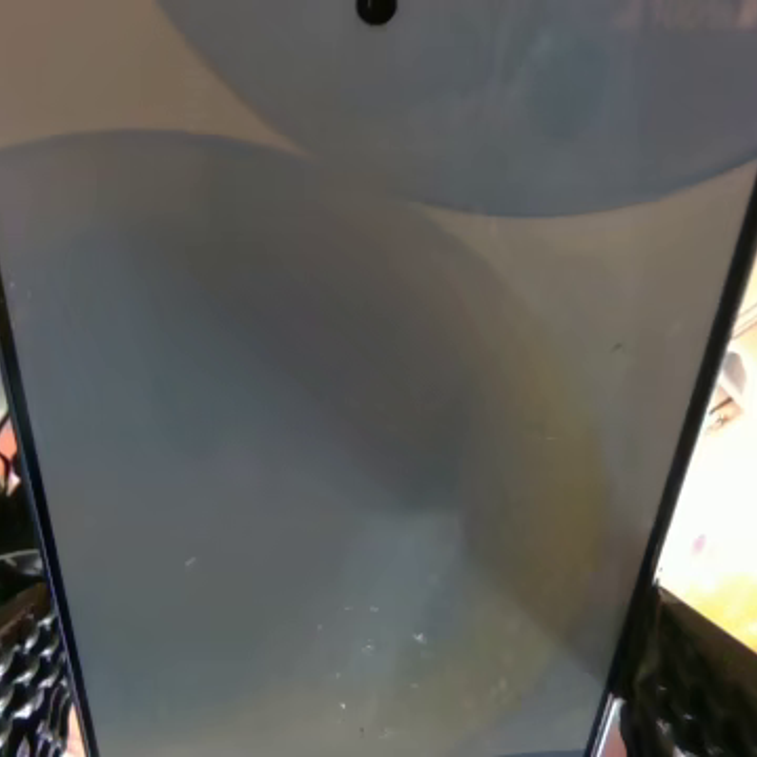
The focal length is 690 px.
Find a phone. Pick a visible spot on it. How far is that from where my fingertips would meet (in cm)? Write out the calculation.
Where the fingertips would meet: pixel (314, 621), depth ≈ 9.5 cm
Phone: pixel (362, 421), depth ≈ 7.2 cm
Forward = object depth − fingertip depth = 7.2 − 9.5 = -2.3 cm
Right of the fingertips ≈ 0.5 cm
Down from the fingertips ≈ -2.9 cm
Total distance = √(forward² + right² + down²) = √((-2.3)² + 0.5² + (-2.9)²) = 3.7 cm
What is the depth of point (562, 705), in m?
0.090
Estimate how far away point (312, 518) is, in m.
0.077
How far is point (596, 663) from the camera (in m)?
0.086
